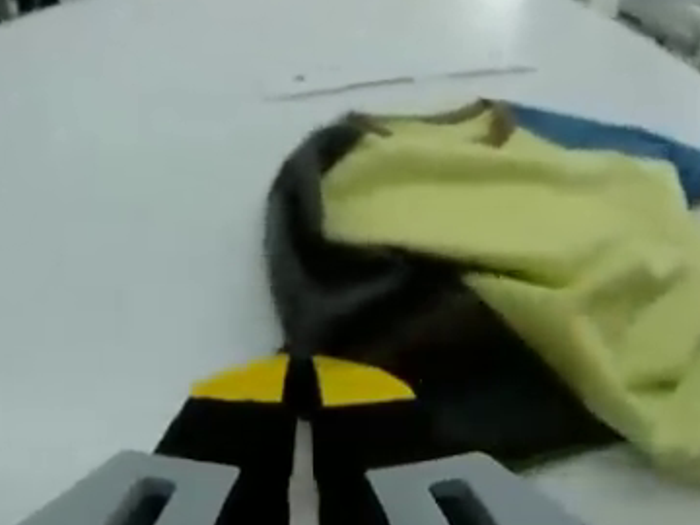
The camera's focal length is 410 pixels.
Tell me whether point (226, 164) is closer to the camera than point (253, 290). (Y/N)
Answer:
N
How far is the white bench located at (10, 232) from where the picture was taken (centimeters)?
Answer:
20.4 cm
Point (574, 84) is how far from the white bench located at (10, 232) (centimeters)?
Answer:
53.2 cm
